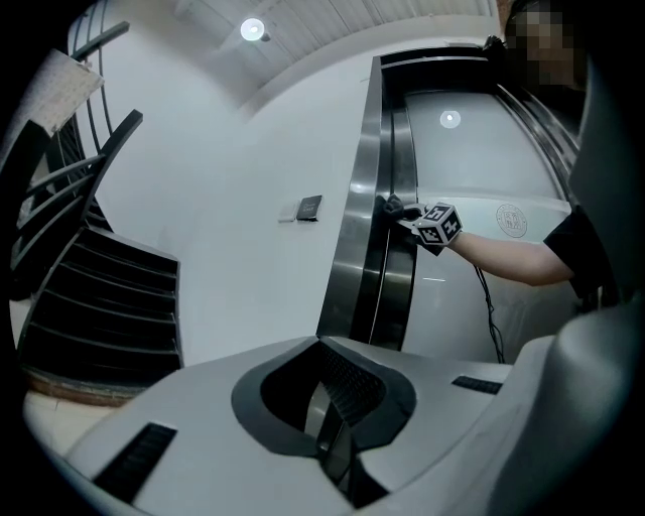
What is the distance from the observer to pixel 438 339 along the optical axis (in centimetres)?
33.9

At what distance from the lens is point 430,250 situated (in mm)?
366

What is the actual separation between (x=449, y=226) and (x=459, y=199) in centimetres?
28.0

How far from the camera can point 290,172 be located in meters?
0.654

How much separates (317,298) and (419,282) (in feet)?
1.039

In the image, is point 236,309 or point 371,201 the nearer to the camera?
point 371,201

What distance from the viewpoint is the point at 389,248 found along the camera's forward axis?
0.496 metres

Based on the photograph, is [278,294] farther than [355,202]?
Yes

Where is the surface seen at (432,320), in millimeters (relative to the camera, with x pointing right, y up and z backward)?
(323, -200, -365)

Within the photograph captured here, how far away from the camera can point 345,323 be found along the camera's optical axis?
288 millimetres

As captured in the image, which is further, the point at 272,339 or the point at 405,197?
the point at 405,197

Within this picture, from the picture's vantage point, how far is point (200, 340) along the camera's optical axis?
67.5 cm

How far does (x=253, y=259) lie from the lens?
0.583 metres

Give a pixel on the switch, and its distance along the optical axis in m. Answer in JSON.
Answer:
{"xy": [309, 208], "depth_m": 0.497}

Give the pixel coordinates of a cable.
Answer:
(488,312)

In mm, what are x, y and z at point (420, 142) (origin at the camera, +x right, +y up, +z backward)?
(468, 524, -554)

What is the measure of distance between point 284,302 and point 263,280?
0.445 feet

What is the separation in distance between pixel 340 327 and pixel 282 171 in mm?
730

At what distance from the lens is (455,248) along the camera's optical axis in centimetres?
29.5
